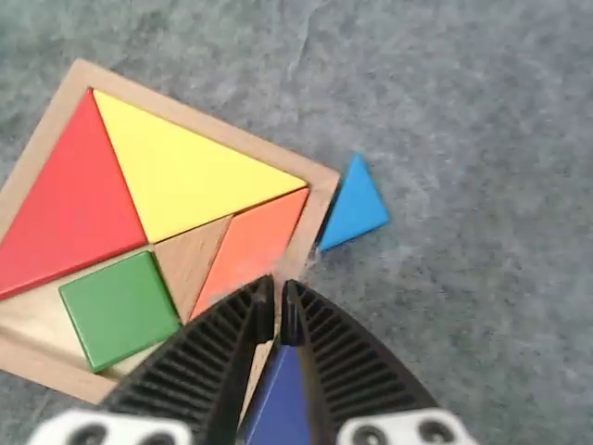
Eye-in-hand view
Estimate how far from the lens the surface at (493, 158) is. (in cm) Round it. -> The camera is 21 cm from the surface at (493, 158).
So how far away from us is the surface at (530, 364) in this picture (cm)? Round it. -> 20 cm.
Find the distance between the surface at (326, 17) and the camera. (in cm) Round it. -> Somewhere near 21 cm.
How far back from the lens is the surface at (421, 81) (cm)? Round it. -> Estimated at 21 cm.
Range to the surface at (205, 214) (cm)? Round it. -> I'd say 17 cm.
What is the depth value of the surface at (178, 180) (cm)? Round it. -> 18 cm from the camera.
